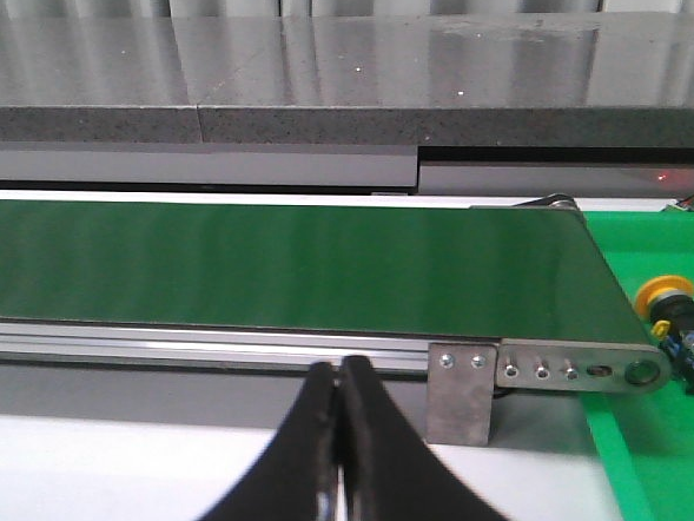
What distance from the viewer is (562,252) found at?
14.24 inches

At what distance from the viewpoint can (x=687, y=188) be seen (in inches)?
23.00

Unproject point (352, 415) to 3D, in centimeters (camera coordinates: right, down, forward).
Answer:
(0.1, 2.4, 9.0)

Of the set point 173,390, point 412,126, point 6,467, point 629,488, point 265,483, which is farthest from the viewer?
point 412,126

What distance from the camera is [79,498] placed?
297mm

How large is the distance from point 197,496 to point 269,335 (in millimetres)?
88

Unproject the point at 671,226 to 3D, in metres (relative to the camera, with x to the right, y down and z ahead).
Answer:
(0.264, -0.028, 0.483)

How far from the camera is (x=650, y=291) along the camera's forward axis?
15.59 inches

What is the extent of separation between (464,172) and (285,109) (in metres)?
0.193

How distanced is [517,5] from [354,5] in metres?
0.315

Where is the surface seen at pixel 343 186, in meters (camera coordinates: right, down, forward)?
(-0.004, -0.079, 0.617)

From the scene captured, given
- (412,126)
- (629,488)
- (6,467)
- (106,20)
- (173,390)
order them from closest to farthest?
(629,488) → (6,467) → (173,390) → (412,126) → (106,20)

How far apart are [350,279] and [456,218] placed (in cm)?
10.7

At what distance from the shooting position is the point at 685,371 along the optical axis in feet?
1.144

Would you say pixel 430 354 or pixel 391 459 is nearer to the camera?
pixel 391 459

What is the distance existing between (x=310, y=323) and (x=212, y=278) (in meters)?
0.075

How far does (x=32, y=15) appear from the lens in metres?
1.196

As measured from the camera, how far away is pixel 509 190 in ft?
1.974

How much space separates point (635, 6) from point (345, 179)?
2.619 ft

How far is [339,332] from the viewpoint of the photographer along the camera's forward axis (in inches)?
11.79

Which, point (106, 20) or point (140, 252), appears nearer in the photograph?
point (140, 252)

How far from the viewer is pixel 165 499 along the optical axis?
0.296 metres

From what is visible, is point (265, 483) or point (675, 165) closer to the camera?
point (265, 483)
